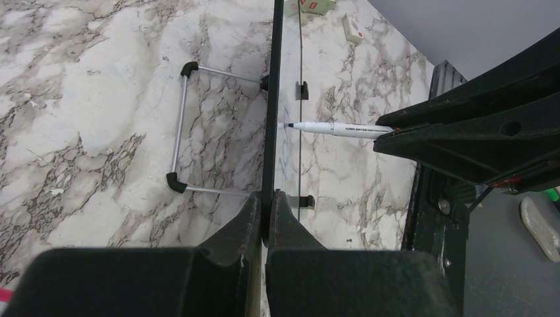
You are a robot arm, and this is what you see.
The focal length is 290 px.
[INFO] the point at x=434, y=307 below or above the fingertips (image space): below
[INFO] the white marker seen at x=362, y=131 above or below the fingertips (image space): above
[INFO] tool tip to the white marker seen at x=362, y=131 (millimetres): 95
